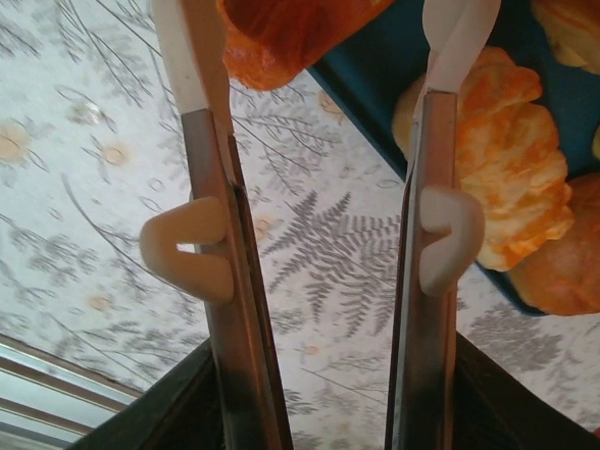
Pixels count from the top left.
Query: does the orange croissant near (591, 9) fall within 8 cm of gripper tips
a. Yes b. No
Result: b
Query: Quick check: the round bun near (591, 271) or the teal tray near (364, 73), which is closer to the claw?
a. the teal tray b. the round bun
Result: a
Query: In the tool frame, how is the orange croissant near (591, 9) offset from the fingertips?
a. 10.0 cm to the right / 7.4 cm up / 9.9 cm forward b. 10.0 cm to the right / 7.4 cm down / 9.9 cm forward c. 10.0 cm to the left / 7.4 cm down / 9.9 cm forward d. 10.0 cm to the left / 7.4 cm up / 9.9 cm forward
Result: a
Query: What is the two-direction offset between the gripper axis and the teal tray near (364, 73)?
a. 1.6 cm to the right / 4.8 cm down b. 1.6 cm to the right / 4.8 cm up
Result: b
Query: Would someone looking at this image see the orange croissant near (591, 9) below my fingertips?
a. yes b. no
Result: b
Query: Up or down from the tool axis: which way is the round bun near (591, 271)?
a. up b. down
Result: b
